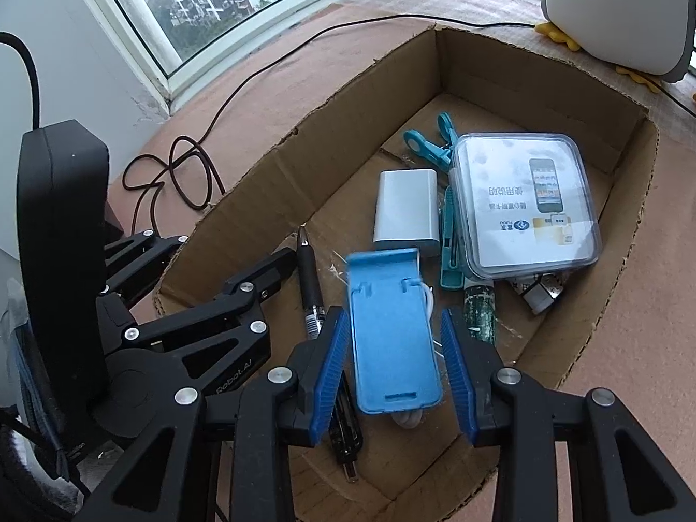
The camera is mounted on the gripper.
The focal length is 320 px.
<question>Is the silver power bank narrow enough to fit in the gripper, which opens to 14mm? Write 1 for yes and 0 for no.</question>
<answer>0</answer>
<question>To place the open cardboard box at (631, 205) at the silver power bank, which direction across the image would it travel, left or right?</question>
<answer>left</answer>
<question>Which horizontal direction in the frame leads the open cardboard box at (631, 205) to the blue phone stand at (392, 338)?</question>
<answer>left</answer>
<question>Determine whether the silver power bank is down or up from the blue phone stand at (392, 338) in the image.</question>
<answer>up</answer>
<question>Ignoring left and right, is the open cardboard box at (631, 205) up or down from the blue phone stand at (392, 338) in the picture?</question>
<answer>up</answer>
